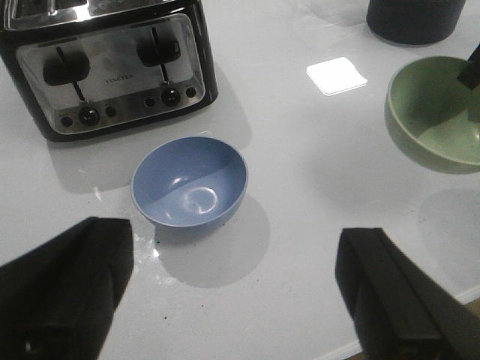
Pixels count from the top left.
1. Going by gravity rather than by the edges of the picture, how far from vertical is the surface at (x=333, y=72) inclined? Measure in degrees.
90°
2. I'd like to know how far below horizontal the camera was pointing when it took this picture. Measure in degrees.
51°
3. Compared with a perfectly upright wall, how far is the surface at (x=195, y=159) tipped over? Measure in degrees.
30°
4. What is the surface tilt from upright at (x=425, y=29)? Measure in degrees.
1°
